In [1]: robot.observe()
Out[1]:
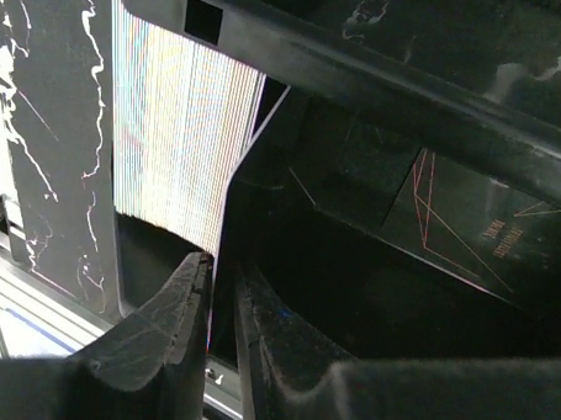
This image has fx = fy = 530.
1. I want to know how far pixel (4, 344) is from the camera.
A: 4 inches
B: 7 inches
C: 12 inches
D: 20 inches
D: 20 inches
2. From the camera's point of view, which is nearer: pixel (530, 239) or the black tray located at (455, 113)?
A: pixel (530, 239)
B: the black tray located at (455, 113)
B: the black tray located at (455, 113)
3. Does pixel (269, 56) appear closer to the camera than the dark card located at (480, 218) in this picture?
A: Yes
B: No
A: Yes
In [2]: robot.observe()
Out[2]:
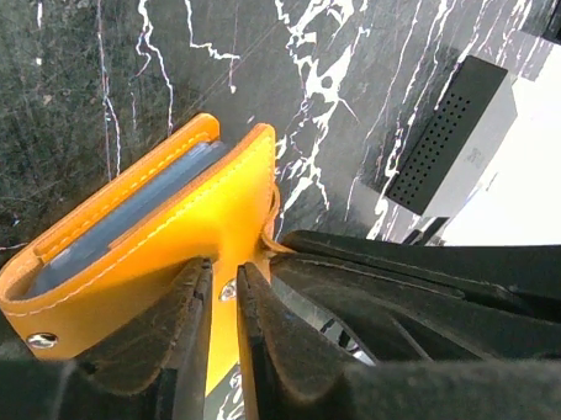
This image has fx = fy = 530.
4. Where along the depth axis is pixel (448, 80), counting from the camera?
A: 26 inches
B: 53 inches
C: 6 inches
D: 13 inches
D: 13 inches
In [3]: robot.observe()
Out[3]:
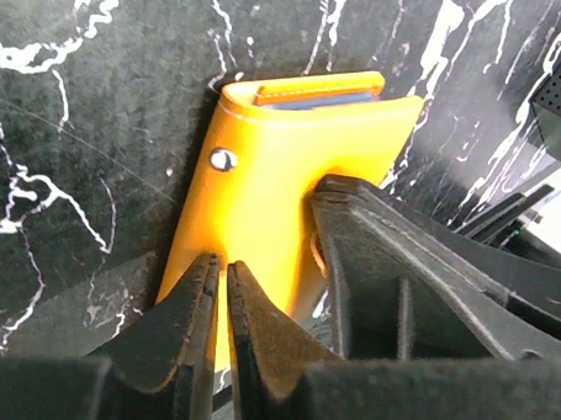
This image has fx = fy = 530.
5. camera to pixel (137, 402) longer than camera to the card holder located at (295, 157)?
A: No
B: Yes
A: No
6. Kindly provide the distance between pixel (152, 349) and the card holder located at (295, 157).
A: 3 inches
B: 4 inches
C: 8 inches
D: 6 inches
A: 3 inches
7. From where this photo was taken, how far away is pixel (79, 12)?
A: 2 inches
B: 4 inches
B: 4 inches
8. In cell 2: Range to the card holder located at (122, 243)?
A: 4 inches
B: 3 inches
A: 4 inches
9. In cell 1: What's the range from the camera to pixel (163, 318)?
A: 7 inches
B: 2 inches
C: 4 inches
C: 4 inches
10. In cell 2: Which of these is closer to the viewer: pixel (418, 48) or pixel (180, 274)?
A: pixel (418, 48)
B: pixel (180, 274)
B: pixel (180, 274)
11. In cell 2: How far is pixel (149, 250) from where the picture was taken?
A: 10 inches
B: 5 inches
B: 5 inches
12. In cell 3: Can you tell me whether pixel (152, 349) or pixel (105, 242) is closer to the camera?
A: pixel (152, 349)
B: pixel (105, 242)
A: pixel (152, 349)
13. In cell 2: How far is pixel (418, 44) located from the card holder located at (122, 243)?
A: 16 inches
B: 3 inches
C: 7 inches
C: 7 inches
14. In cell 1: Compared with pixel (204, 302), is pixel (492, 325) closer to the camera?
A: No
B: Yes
A: No
